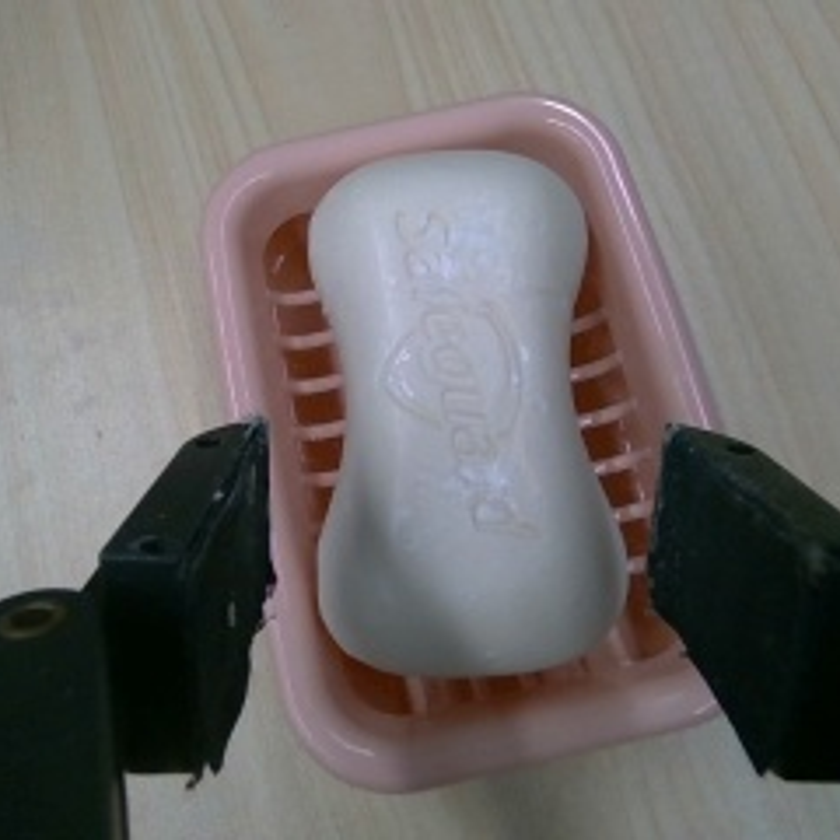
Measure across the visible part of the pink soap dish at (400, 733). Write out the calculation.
Actual size ≈ 12.1 cm
Edges: (418, 116), (533, 760)
Size in pixels = √((533 − 418)² + (760 − 116)²) = 654 px
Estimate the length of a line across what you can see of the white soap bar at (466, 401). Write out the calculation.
Actual size ≈ 8.9 cm
Edges: (459, 151), (475, 672)
Size in pixels = √((475 − 459)² + (672 − 151)²) = 521 px
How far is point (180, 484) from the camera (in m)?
0.081
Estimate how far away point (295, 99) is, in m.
0.192
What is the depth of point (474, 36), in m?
0.195
